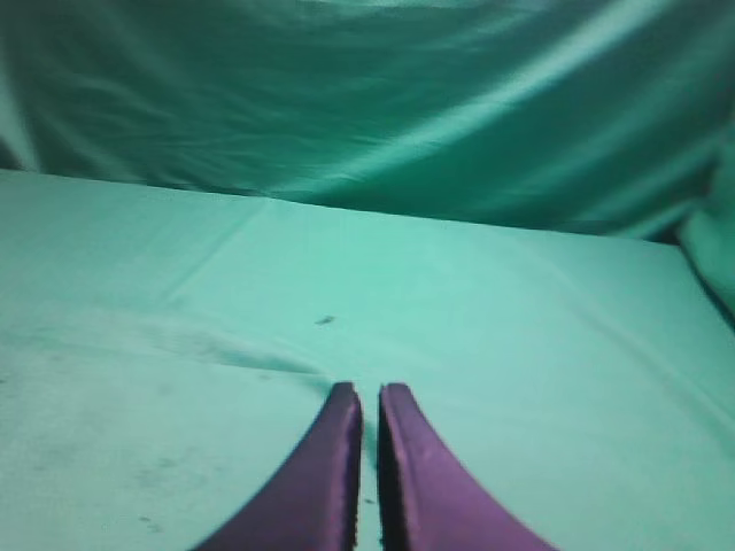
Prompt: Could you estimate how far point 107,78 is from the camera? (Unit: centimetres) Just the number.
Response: 81

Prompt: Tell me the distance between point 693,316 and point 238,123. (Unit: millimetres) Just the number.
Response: 600

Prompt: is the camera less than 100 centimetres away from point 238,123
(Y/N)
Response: Y

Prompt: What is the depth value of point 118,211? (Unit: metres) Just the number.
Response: 0.74

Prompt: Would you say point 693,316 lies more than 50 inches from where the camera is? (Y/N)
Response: N

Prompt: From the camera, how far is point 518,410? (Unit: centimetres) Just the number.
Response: 42

